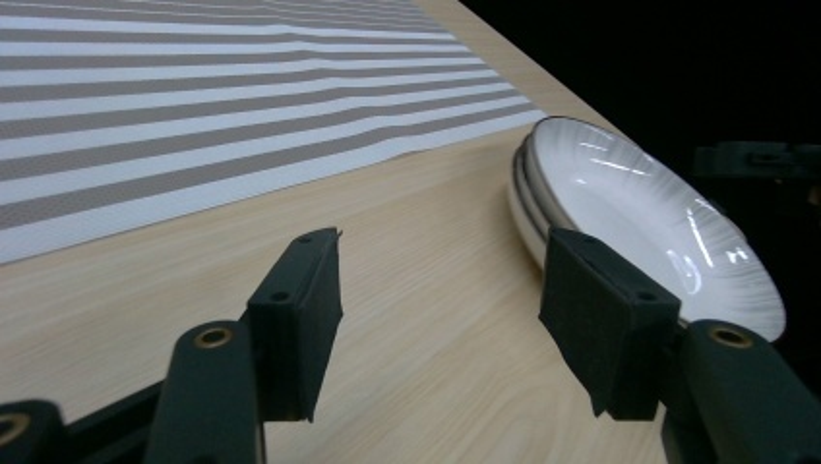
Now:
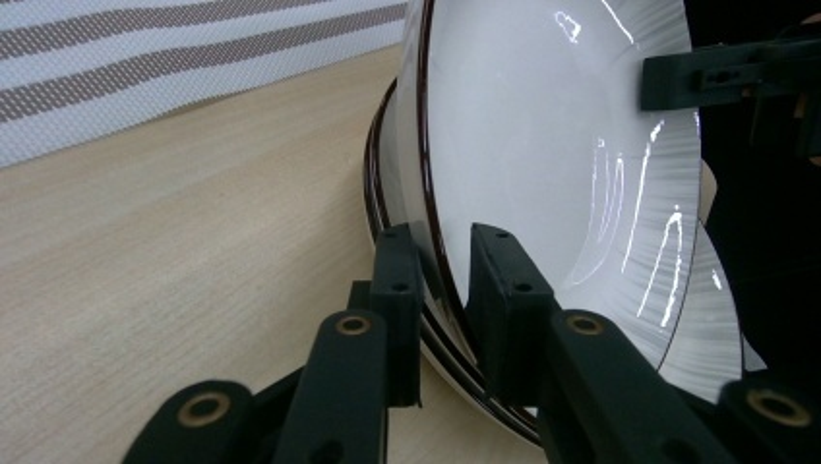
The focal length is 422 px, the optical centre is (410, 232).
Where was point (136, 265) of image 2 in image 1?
[393, 228]
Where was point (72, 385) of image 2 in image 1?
[380, 276]
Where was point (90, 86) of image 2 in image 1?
[350, 143]
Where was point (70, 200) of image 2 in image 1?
[359, 194]
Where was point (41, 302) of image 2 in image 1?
[359, 237]
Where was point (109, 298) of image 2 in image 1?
[386, 241]
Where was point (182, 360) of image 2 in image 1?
[425, 276]
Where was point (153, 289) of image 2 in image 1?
[404, 240]
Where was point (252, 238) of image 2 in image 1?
[444, 224]
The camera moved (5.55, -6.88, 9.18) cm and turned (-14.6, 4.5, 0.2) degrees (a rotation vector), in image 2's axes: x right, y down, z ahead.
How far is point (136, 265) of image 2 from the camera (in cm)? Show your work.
In image 1: (393, 228)
Lens distortion: small
Without the rotation = (393, 228) rotated by (14.6, -4.5, -0.2) degrees = (358, 117)
Disparity in x = 358 − 136 = 222 px
Pixels from centre = 358 − 410 = -52 px
Depth = (focal length × move right − pixels from centre × move ahead) ÷ disparity = (422 × 5.55 − (-52) × 9.18) ÷ 222 = (2342.1 − (-477.36)) ÷ 222 = 2819.46 ÷ 222 = 12.7 cm
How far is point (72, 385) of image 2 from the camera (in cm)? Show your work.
In image 1: (380, 276)
Lens distortion: small
Without the rotation = (380, 276) rotated by (14.6, -4.5, -0.2) degrees = (346, 168)
Disparity in x = 346 − 72 = 274 px
Pixels from centre = 346 − 410 = -64 px
Depth = (focal length × move right − pixels from centre × move ahead) ÷ disparity = (422 × 5.55 − (-64) × 9.18) ÷ 274 = (2342.1 − (-587.52)) ÷ 274 = 2929.62 ÷ 274 = 10.7 cm
